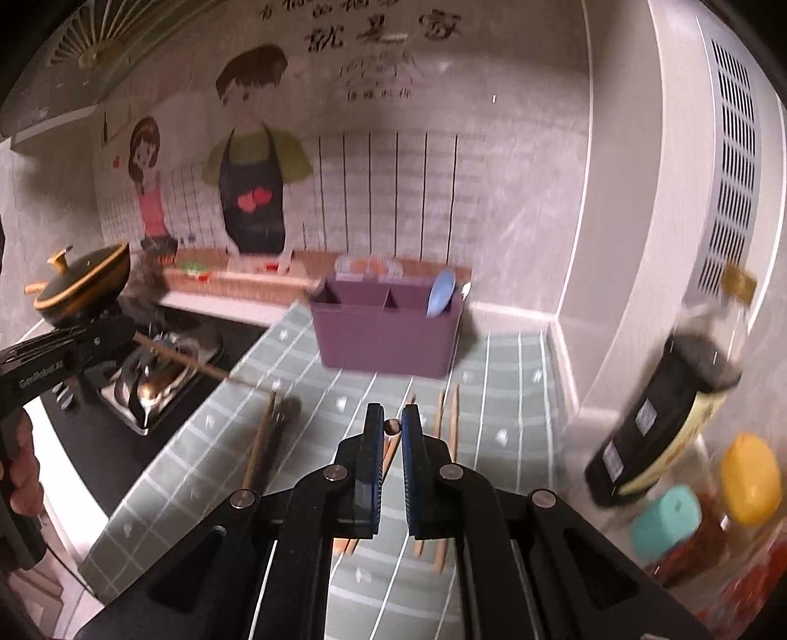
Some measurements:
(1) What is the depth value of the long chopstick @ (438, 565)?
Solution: The distance between the lens and the long chopstick @ (438, 565) is 20.5cm.
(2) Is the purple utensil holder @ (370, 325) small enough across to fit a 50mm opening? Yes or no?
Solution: No.
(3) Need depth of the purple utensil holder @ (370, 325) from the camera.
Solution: The purple utensil holder @ (370, 325) sits 36.7cm from the camera.
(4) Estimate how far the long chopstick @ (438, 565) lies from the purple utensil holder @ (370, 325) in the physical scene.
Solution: A straight line from the purple utensil holder @ (370, 325) to the long chopstick @ (438, 565) would be 27.4cm long.
